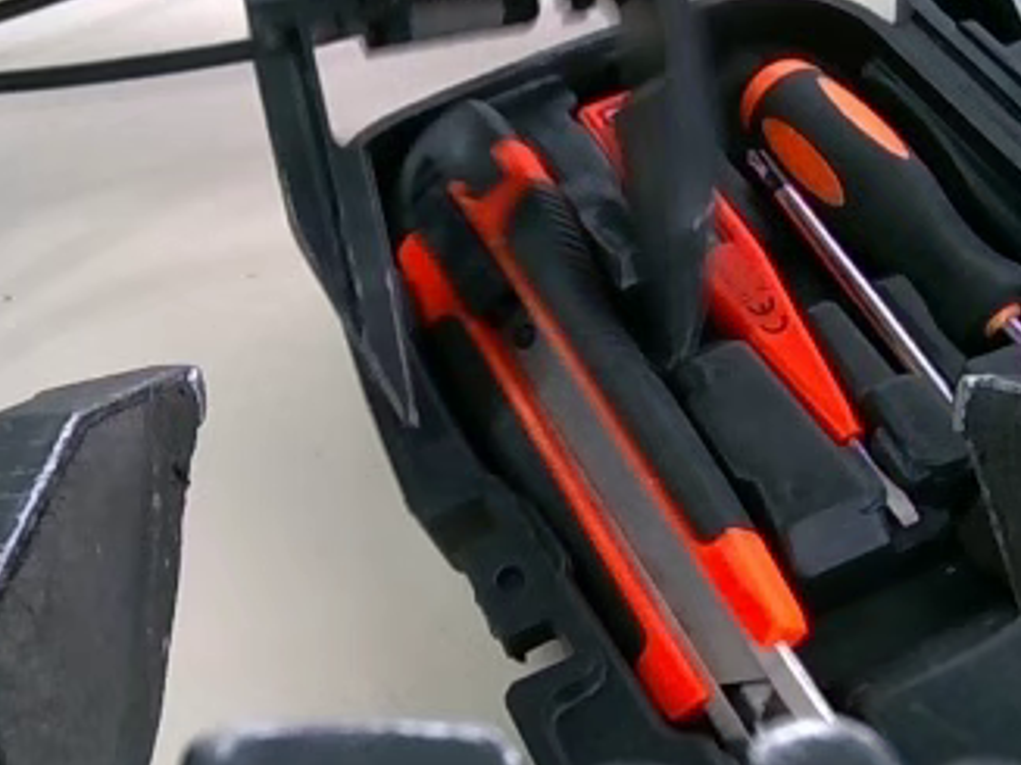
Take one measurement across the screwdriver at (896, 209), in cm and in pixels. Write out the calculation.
True size ~ 2.2 cm
Endpoints: (855, 248), (933, 176)
Size in the image = sqrt((933 - 855)**2 + (248 - 176)**2) = 106 px
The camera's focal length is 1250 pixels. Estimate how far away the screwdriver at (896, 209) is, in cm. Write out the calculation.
Depth = focal length * true size / size in the image = 1250 * 2.2 / 106 = 25.9 cm
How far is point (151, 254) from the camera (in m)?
0.302
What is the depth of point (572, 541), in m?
0.218
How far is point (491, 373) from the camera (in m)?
0.240
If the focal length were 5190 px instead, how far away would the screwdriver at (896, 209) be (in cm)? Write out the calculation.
Depth = focal length * true size / size in the image = 5190 * 2.2 / 106 = 107.7 cm
